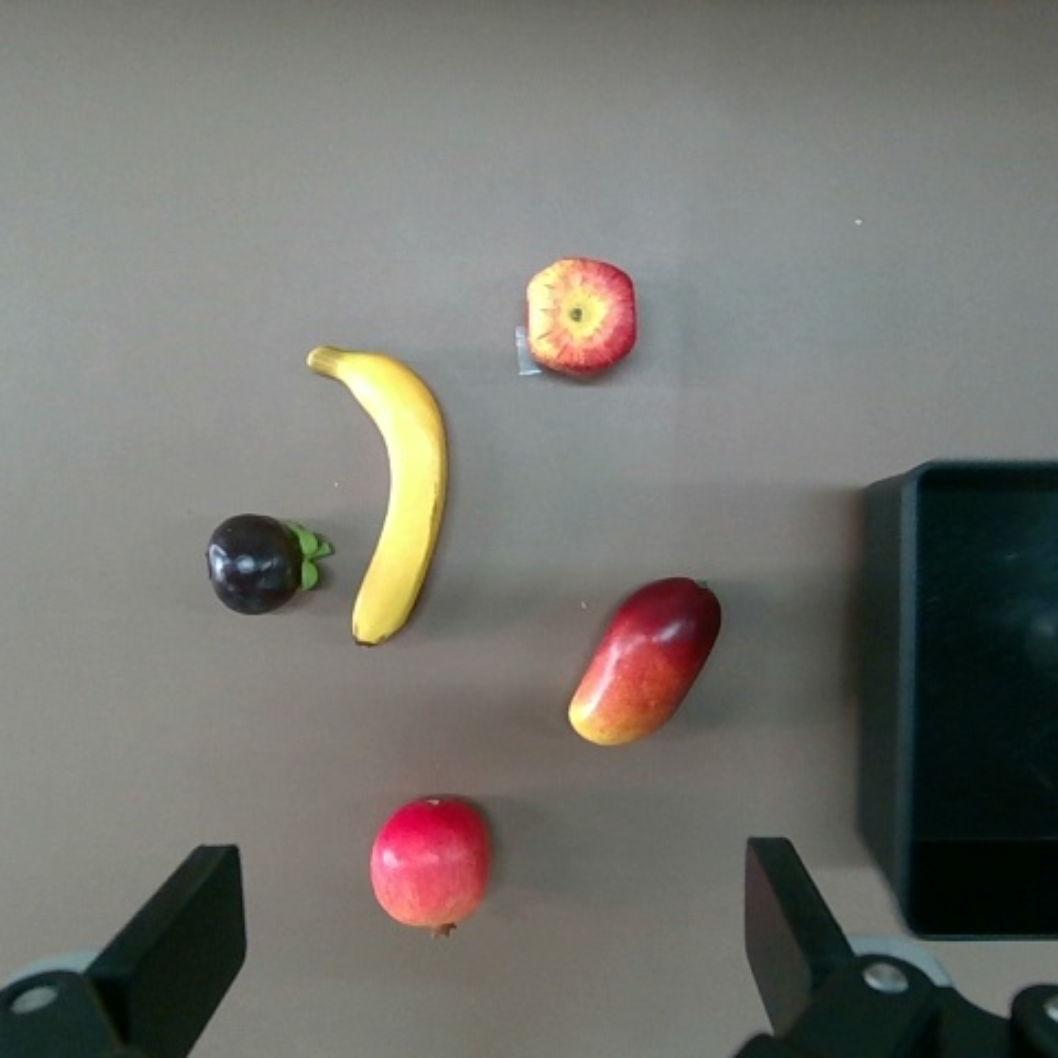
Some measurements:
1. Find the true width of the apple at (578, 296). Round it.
Side to side, the width of the apple at (578, 296) is about 6 cm.
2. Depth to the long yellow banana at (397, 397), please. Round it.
The long yellow banana at (397, 397) lies at roughly 52 cm from the camera.
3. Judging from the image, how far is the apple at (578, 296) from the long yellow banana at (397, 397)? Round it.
A straight line from the apple at (578, 296) to the long yellow banana at (397, 397) would be 13 cm long.
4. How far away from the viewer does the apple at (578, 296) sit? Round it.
The range from the camera to the apple at (578, 296) is 48 cm.
